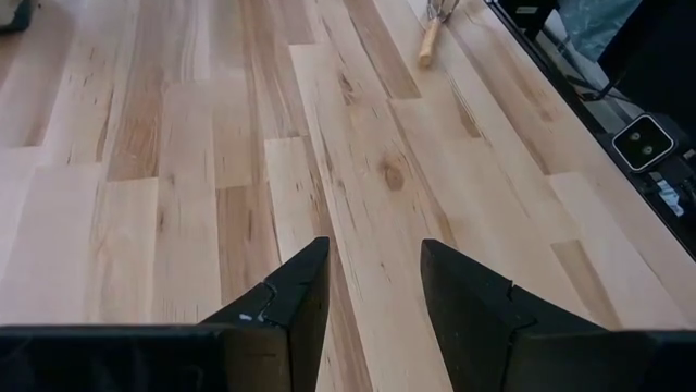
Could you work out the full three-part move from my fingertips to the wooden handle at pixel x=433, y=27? right 9.7 cm, up 10.9 cm, forward 40.9 cm
